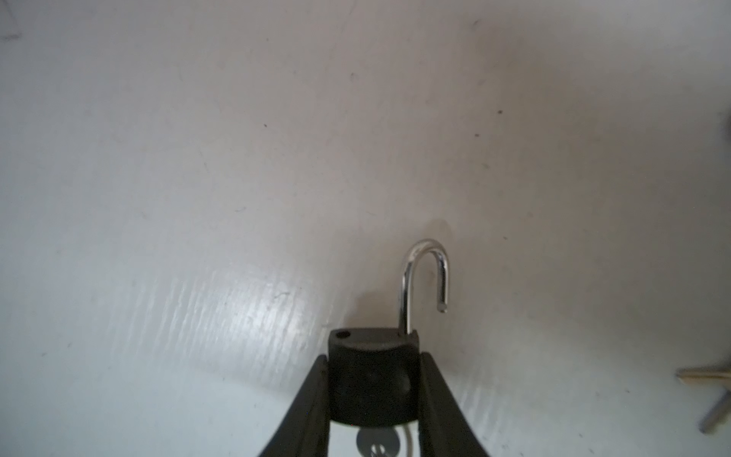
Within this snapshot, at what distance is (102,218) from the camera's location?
0.103 meters

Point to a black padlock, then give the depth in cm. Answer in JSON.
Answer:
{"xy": [373, 380], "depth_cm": 8.2}

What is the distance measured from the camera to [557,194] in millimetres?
110

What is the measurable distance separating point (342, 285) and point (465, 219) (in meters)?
0.059

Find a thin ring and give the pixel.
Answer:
(409, 442)

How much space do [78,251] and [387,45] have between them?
0.148 meters

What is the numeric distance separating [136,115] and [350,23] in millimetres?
92

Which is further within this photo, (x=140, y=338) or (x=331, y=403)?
(x=140, y=338)

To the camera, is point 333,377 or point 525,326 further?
point 525,326

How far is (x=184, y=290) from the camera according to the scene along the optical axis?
10.6 centimetres

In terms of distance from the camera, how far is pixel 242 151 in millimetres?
103

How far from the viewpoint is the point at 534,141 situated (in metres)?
0.109

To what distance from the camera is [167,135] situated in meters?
0.102

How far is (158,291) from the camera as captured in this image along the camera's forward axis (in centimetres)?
10.5

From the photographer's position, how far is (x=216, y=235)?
0.105 meters

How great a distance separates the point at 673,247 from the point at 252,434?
0.656 ft

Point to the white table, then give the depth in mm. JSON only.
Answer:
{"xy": [198, 198], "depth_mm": 104}

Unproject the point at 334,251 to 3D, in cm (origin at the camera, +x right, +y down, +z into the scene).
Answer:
(-1.7, 1.2, 10.8)

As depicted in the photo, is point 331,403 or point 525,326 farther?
point 525,326

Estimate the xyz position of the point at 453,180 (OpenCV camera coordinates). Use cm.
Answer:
(3.3, -1.7, 10.9)
